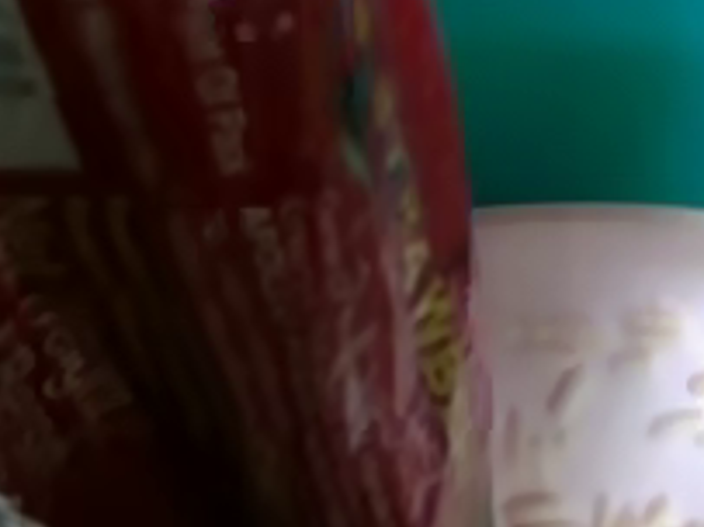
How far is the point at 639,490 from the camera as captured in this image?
0.11 meters

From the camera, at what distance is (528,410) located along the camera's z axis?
0.12m

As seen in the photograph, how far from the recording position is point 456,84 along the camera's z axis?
0.12m

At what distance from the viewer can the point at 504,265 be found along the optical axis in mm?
111

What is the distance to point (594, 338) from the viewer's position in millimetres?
113

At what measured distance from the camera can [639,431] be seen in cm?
11.3

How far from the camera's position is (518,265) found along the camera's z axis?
111mm

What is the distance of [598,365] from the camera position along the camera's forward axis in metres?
0.11
